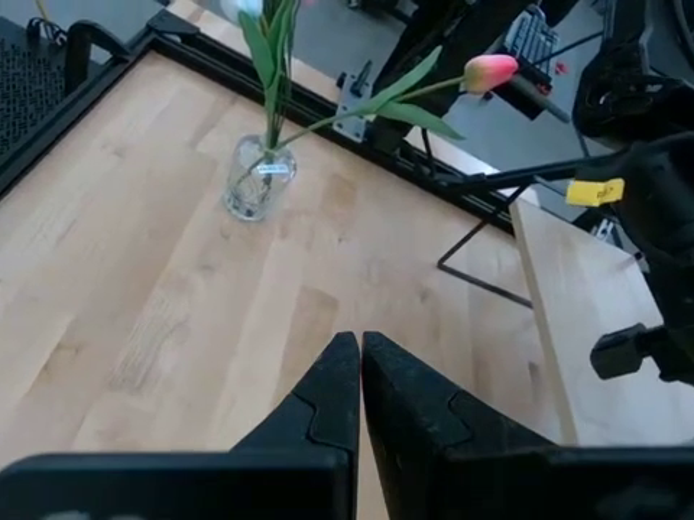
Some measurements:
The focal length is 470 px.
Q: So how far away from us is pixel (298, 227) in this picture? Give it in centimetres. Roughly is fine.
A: ~58 cm
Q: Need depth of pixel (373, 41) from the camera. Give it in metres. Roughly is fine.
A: ~3.05 m
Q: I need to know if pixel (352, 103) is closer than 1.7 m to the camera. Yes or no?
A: yes
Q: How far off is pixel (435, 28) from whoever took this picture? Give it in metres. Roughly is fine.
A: ~1.08 m
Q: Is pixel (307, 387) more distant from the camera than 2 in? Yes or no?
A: yes
